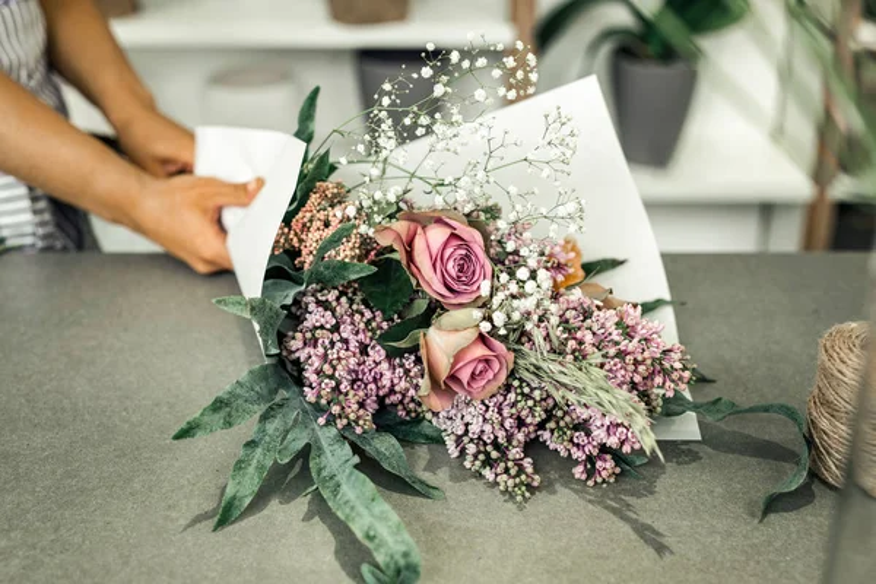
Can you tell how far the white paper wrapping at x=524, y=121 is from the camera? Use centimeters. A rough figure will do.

107 cm.

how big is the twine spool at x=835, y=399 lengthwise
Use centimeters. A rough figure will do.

11 cm.

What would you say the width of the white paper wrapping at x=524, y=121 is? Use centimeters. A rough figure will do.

37 cm.

